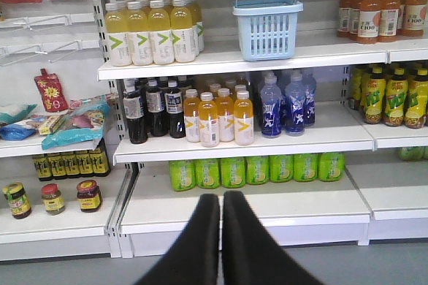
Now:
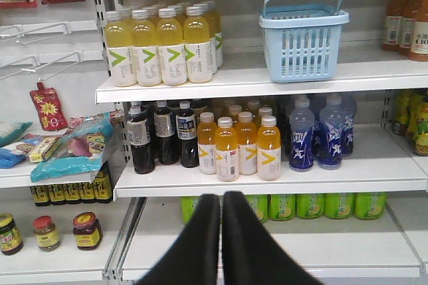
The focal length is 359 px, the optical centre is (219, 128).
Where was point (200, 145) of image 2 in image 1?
[186, 117]
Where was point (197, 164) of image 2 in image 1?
[184, 135]
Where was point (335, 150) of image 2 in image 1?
[298, 119]
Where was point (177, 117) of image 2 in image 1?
[166, 94]
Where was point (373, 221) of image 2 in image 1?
[334, 183]
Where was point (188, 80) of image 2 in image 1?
[175, 60]
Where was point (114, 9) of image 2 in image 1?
[110, 2]
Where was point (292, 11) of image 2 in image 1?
[259, 3]
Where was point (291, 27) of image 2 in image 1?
[257, 14]
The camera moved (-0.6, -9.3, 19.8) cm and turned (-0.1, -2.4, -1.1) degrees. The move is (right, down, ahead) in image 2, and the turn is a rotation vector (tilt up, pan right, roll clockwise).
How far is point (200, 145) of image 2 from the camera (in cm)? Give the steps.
In image 1: (186, 117)
Lens distortion: small
With the camera's turn undone = (186, 117) rotated by (0.1, 2.4, 1.1) degrees = (201, 116)
Disparity in y = 116 − 145 = -29 px
Pixels from centre = 116 − 128 = -12 px
Depth = (focal length × move down − pixels from centre × move ahead) ÷ disparity = (359 × (-9.3) − (-12) × 19.8) ÷ (-29) = (-3338.7 − (-237.6)) ÷ (-29) = -3101.1 ÷ (-29) = 106.9 cm
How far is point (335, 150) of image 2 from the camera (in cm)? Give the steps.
In image 1: (298, 119)
Lens distortion: small
With the camera's turn undone = (298, 119) rotated by (0.1, 2.4, 1.1) degrees = (314, 120)
Disparity in y = 120 − 150 = -30 px
Pixels from centre = 120 − 128 = -8 px
Depth = (focal length × move down − pixels from centre × move ahead) ÷ disparity = (359 × (-9.3) − (-8) × 19.8) ÷ (-30) = (-3338.7 − (-158.4)) ÷ (-30) = -3180.3 ÷ (-30) = 106.0 cm
